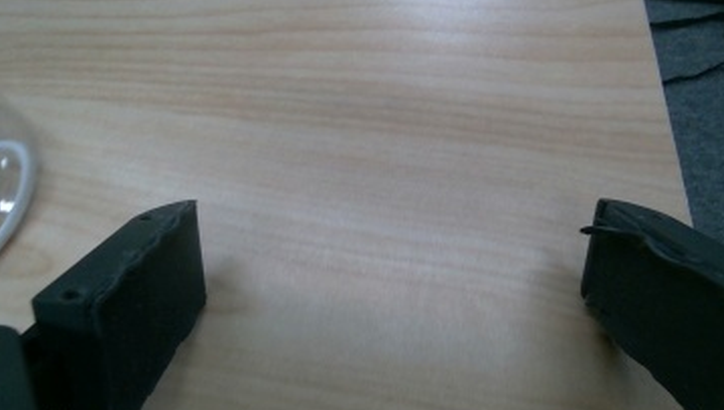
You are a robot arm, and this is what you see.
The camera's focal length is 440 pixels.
The camera is separated from pixel 454,194 by 4 inches.
Pixel 712,31 has a depth from the camera of 44 inches.
The estimated depth of pixel 247,39 from the camera is 5 inches.
Measured from the camera, pixel 485,15 is 6 inches away.
The photo places pixel 503,398 at a depth of 4 inches.
In this image, the depth of pixel 464,67 is roughly 5 inches.
The camera sees pixel 503,49 at a depth of 5 inches.
